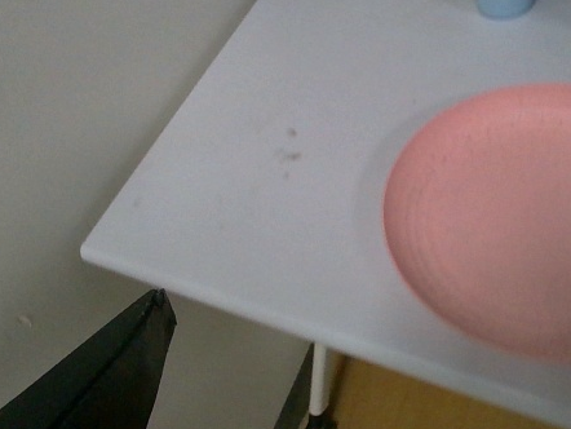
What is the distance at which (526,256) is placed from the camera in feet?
1.17

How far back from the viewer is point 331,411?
1006mm

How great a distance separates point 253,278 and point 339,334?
0.293 ft

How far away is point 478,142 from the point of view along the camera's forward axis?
0.42 metres

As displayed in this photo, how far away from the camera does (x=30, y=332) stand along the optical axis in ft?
1.63

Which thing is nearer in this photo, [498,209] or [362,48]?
[498,209]

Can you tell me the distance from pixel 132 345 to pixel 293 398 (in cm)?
94.1

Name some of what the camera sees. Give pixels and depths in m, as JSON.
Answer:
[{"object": "pink plate", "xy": [552, 217], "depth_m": 0.367}, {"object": "table", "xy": [261, 141], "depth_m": 0.513}]

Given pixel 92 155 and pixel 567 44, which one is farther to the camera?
pixel 92 155

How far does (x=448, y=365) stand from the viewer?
33.7 centimetres

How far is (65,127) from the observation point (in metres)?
0.48

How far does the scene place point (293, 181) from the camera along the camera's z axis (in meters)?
0.47

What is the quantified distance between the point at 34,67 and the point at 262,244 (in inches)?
9.76

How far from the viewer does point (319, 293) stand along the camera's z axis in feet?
1.30

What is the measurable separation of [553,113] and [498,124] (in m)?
0.04

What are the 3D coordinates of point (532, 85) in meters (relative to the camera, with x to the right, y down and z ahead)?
(0.205, -0.106, 0.406)

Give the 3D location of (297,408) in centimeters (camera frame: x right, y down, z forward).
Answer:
(2.5, 36.5, 99.1)

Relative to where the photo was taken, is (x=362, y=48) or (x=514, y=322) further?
(x=362, y=48)
